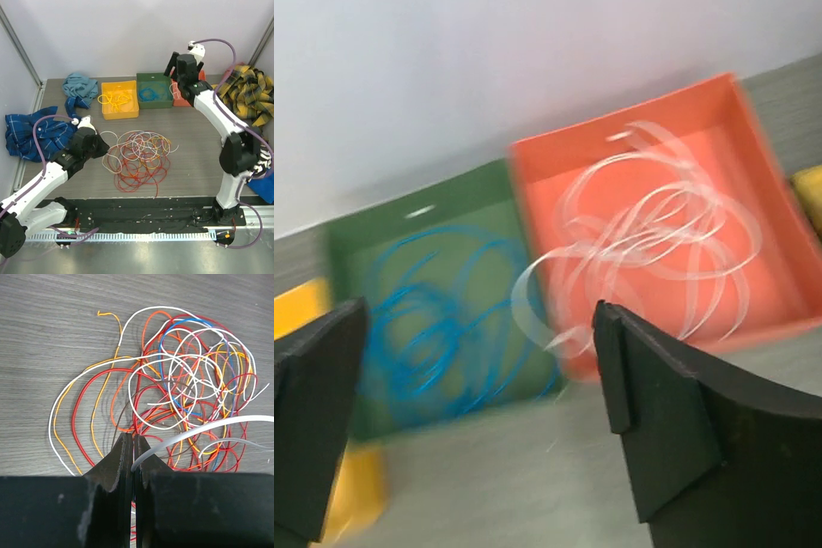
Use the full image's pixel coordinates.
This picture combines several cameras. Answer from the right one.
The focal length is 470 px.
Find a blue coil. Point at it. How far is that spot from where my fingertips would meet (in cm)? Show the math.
Where the fingertips would meet: pixel (480, 317), depth: about 14.9 cm
Blue coil: pixel (446, 327), depth: about 41.7 cm
Forward = object depth - fingertip depth = 41.7 - 14.9 = 26.8 cm
Right of the fingertips: about -3.5 cm
Down from the fingertips: about 4.1 cm
Distance = sqrt(forward^2 + right^2 + down^2) = sqrt(26.8^2 + (-3.5)^2 + 4.1^2) = 27.3 cm
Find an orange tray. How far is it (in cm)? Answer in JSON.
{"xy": [793, 231], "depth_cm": 32.5}
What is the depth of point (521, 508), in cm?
35.5
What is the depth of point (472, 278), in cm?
43.0
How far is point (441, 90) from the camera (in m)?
0.36
